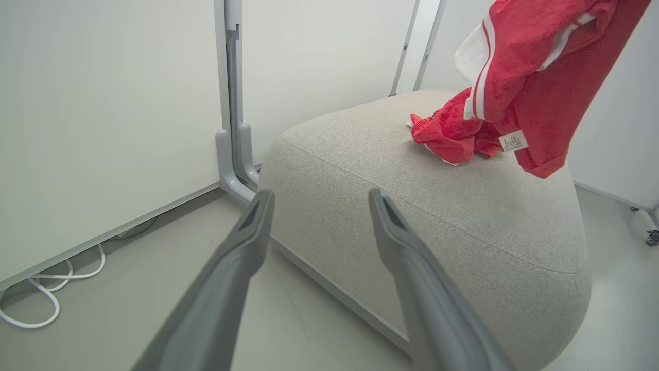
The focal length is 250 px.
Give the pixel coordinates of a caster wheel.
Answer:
[653,237]

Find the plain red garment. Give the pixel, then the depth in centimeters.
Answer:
[448,139], 38.7 centimeters

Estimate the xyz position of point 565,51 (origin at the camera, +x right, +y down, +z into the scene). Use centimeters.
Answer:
(24.3, -13.0, 24.7)

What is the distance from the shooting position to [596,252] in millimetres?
824

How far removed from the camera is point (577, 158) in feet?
3.765

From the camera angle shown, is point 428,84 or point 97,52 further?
point 428,84

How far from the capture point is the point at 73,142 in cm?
44.0

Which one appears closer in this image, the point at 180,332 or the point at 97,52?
the point at 180,332

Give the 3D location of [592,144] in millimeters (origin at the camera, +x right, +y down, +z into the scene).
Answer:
(1193, -149, 1088)

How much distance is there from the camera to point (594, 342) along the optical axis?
1.836 feet

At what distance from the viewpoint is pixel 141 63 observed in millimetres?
480

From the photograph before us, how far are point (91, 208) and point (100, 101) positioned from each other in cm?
22.7

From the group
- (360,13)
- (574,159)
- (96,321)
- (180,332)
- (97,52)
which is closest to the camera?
(180,332)

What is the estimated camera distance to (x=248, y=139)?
0.790 meters

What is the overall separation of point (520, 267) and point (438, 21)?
1.380 metres

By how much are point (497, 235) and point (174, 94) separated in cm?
66.3

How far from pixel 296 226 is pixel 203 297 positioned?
43.1 centimetres

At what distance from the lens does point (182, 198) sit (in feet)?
2.243

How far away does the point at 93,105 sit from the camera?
444 mm
